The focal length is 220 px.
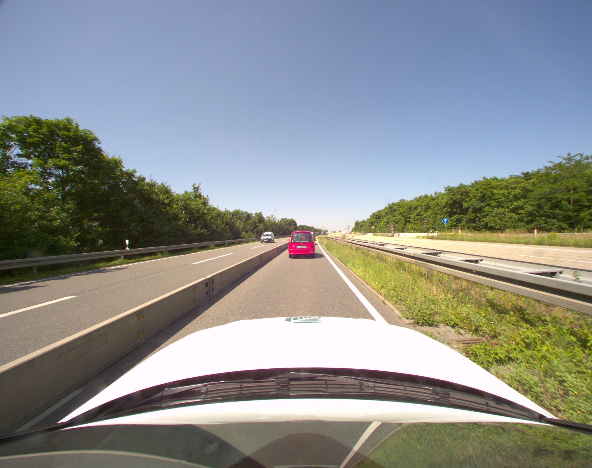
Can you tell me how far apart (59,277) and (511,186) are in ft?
162

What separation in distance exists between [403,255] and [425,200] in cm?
5902

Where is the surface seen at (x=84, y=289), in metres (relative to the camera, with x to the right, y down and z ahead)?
(-6.15, 1.60, 6.32)

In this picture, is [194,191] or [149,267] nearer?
[149,267]

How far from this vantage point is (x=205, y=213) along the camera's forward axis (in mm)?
25382

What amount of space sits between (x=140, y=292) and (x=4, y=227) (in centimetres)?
942

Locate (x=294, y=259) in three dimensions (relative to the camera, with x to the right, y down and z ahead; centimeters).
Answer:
(-30, 154, 1263)

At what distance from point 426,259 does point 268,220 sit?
69628 millimetres

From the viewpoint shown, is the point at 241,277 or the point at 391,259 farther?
the point at 391,259

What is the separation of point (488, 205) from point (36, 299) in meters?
52.3

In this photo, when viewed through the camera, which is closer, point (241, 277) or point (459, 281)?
point (459, 281)

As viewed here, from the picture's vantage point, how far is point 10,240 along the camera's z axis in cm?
943

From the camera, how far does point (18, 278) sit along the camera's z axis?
7.83 metres

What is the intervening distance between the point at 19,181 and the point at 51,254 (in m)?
4.67

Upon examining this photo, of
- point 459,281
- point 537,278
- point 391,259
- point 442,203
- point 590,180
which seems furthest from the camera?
point 442,203

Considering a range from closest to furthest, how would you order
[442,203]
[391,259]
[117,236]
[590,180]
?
1. [391,259]
2. [117,236]
3. [590,180]
4. [442,203]

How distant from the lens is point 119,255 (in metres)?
12.2

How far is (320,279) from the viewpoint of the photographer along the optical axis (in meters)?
7.18

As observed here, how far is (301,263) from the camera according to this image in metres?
10.9

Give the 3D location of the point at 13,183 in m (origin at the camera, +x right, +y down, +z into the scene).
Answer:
(-15.21, -2.59, 11.74)

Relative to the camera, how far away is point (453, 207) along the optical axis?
4240 centimetres

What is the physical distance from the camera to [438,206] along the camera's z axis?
160 ft

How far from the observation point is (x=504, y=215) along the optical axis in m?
33.7
